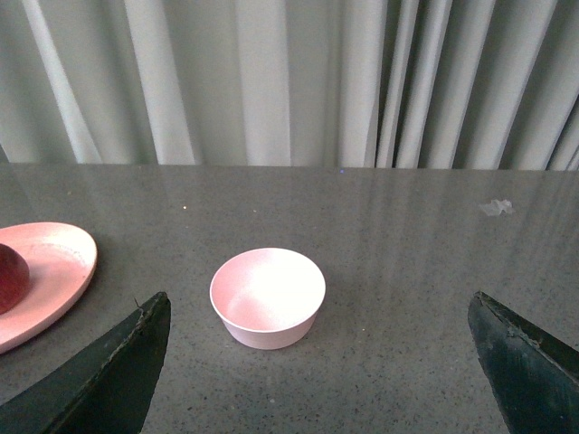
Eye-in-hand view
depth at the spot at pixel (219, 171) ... 28in
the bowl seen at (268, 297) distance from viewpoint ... 17in
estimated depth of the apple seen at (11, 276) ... 16in
